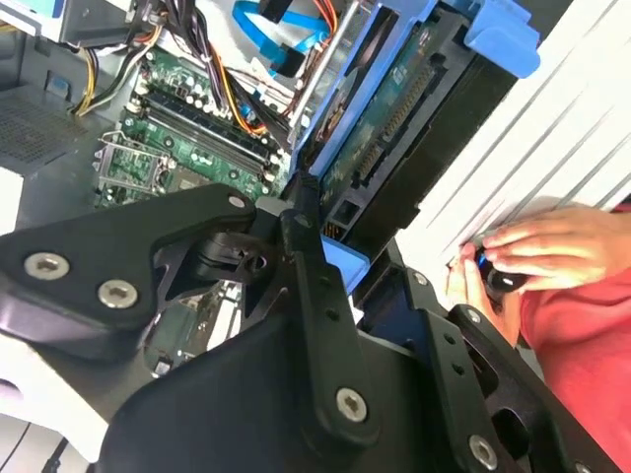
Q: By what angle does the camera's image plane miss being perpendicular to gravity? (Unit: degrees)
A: 31
